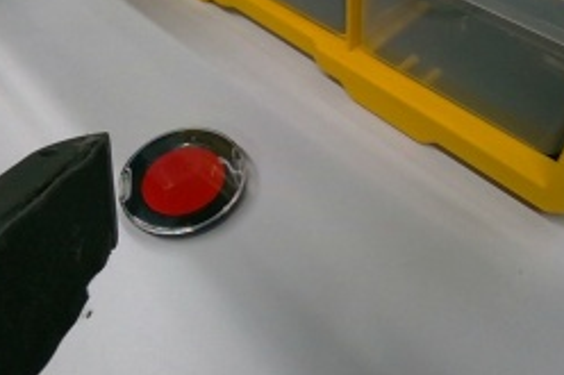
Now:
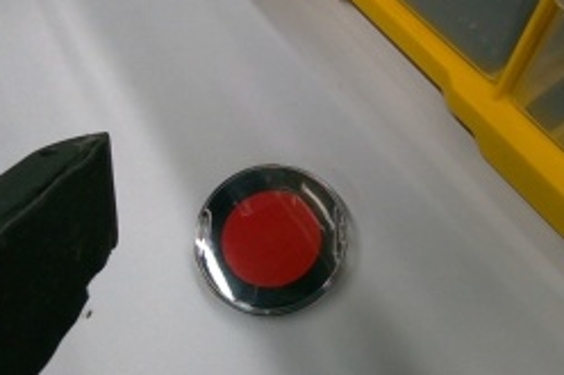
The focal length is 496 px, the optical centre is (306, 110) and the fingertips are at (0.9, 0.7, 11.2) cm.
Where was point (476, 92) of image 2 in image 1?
[335, 47]
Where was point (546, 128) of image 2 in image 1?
[394, 64]
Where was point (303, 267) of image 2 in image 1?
[211, 196]
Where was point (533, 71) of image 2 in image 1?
[368, 18]
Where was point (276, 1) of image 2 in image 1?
[177, 21]
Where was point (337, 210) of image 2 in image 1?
[236, 153]
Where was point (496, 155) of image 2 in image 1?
[360, 93]
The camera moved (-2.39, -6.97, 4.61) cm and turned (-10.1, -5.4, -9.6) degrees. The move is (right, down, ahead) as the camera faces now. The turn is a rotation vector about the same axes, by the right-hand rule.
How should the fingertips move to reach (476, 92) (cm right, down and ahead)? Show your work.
Same point in image 1: (335, 47)
Lens distortion: small
Without the rotation = (335, 47) rotated by (10.1, 5.4, 9.6) degrees = (402, -36)
Shift in y = -36 - 92 = -128 px
Pixels from centre = -36 - 110 = -146 px
Depth = (focal length * move down - pixels from centre * move ahead) / shift = (496 * (-6.97) - (-146) * 4.61) / (-128) = (-3457.12 - (-673.06)) / (-128) = -2784.06 / (-128) = 21.8 cm
Right of the camera = (x - centre x) * depth / focal length = (476 - 306) * 21.8 / 496 = 7.5 cm
Down from the camera = (y - centre y) * depth / focal length = (92 - 110) * 21.8 / 496 = -0.8 cm
From the fingertips = (right, down, depth) - fingertips = (7.5, -0.8, 21.8) - (0.9, 0.7, 11.2) = (6.6, -1.5, 10.6) cm
If I closed now, would that point be between the fingertips? no
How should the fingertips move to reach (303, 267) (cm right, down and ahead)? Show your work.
Same point in image 1: (211, 196)
Lens distortion: small
Without the rotation = (211, 196) rotated by (10.1, 5.4, 9.6) degrees = (254, 95)
Shift in y = 95 - 267 = -172 px
Pixels from centre = 95 - 110 = -15 px
Depth = (focal length * move down - pixels from centre * move ahead) / shift = (496 * (-6.97) - (-15) * 4.61) / (-172) = (-3457.12 - (-69.15)) / (-172) = -3387.97 / (-172) = 19.7 cm
Right of the camera = (x - centre x) * depth / focal length = (303 - 306) * 19.7 / 496 = -0.1 cm
Down from the camera = (y - centre y) * depth / focal length = (267 - 110) * 19.7 / 496 = 6.2 cm
From the fingertips = (right, down, depth) - fingertips = (-0.1, 6.2, 19.7) - (0.9, 0.7, 11.2) = (-1.0, 5.5, 8.5) cm
If I closed now, would that point be between the fingertips? no
